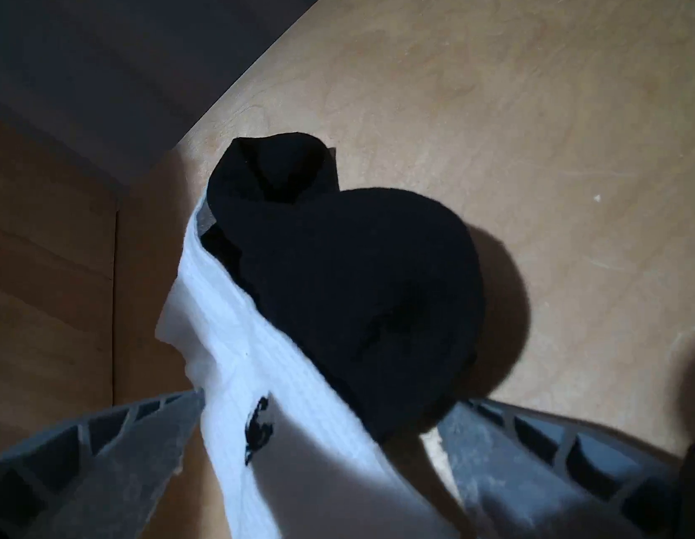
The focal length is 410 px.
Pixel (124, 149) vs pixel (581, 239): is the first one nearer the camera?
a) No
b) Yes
a
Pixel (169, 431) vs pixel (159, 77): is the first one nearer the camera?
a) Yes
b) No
a
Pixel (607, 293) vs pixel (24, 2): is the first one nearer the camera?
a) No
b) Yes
b
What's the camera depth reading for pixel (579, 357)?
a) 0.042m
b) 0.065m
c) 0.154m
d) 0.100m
d
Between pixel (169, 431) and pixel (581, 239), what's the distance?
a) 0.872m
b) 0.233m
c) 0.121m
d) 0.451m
c
